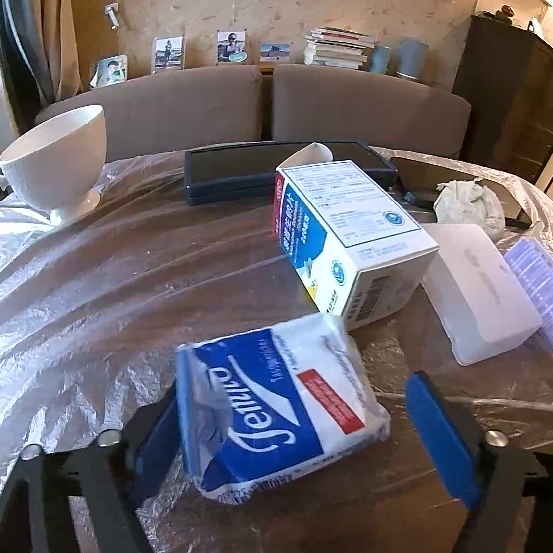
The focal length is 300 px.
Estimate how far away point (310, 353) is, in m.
0.101
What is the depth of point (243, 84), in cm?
82.3
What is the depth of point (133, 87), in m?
0.738
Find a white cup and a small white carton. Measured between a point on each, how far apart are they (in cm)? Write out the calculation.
White cup: pixel (74, 157), depth ≈ 13.2 cm
Small white carton: pixel (357, 250), depth ≈ 10.9 cm
Offset in the image plane ≈ 17.5 cm
Depth offset = 13.2 - 10.9 = 2.3 cm
Distance = √(offset in the image plane² + depth offset²) = √(17.5² + 2.3²) = 17.7 cm
